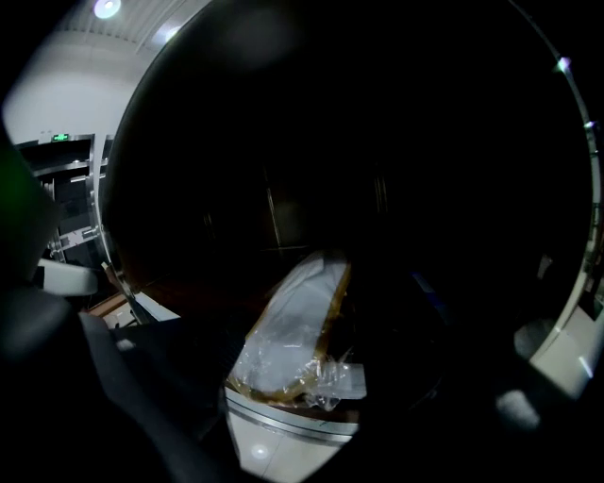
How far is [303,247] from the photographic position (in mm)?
489

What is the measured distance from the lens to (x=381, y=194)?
37.6 cm

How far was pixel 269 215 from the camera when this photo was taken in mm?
509

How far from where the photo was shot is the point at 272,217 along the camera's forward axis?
0.507 m
